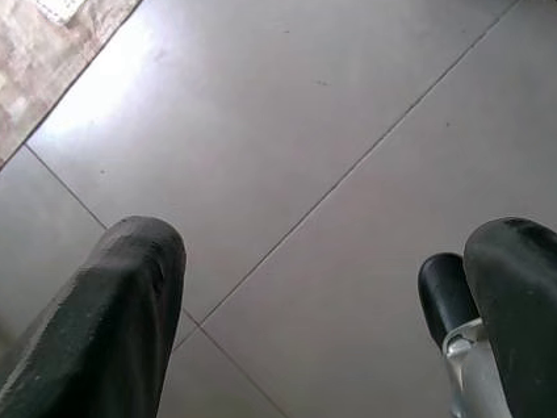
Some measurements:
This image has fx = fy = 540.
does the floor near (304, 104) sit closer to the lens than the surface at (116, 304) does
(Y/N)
N.
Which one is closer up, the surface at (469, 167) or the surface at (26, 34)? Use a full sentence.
Looking at the surface at (469, 167) and the surface at (26, 34), what sits nearer the lens is the surface at (469, 167).
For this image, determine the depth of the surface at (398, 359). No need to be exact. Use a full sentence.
The surface at (398, 359) lies at roughly 652 millimetres from the camera.
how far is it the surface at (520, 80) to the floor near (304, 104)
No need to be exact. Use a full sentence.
Measured in 3D, the distance from the surface at (520, 80) to the floor near (304, 104) is 255 millimetres.
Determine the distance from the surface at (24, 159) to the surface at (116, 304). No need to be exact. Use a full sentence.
From the surface at (24, 159) to the surface at (116, 304) it is 758 millimetres.
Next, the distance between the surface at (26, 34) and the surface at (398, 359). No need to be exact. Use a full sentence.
The estimated distance from the surface at (398, 359) to the surface at (26, 34) is 654 millimetres.
